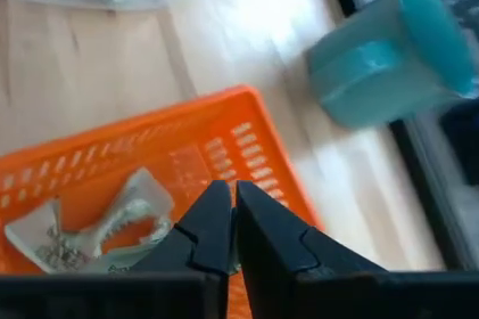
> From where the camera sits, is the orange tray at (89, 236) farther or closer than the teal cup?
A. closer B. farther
A
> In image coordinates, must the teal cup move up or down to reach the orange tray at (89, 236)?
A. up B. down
B
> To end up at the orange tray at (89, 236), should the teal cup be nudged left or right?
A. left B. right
A
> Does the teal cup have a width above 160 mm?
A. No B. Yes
A
